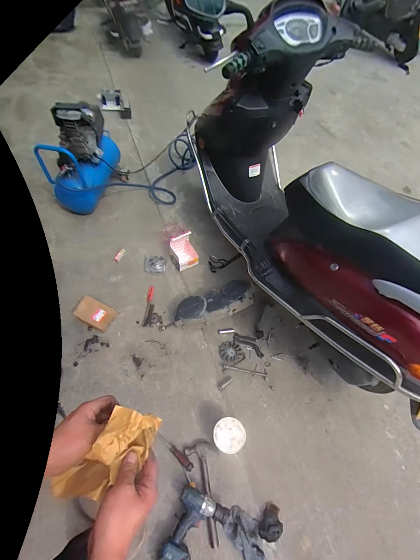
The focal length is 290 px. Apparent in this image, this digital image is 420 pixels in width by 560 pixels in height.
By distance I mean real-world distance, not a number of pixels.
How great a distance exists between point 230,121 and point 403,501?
154.7 centimetres

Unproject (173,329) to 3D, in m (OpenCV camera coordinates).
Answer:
(-0.171, 0.232, 1.338)

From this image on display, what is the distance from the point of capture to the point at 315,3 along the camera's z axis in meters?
0.94

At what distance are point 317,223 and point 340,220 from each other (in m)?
0.10

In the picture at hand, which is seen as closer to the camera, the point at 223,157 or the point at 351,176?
the point at 351,176

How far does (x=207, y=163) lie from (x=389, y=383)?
3.693 ft

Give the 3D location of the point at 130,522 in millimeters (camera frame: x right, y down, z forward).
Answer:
(-104, 318, 375)

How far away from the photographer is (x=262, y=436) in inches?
44.87

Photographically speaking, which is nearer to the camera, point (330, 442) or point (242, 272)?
point (330, 442)

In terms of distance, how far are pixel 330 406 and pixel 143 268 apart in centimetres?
108.6

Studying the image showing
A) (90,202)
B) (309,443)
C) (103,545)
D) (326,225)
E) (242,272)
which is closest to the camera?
(103,545)

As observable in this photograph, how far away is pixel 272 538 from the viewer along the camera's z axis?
0.96m

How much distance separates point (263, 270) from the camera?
1121mm

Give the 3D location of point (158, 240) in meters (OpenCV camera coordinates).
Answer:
(-0.286, -0.220, 1.580)

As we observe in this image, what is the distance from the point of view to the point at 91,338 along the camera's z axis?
1.28m

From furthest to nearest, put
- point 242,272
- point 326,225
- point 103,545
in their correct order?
point 242,272 > point 326,225 > point 103,545

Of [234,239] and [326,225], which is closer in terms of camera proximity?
[326,225]

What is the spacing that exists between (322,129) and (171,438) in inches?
90.07

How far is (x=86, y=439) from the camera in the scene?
0.43 metres

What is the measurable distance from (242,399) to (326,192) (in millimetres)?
870

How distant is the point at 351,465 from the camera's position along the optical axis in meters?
1.09

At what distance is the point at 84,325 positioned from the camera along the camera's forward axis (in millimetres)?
1290

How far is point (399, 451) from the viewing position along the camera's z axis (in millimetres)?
1118
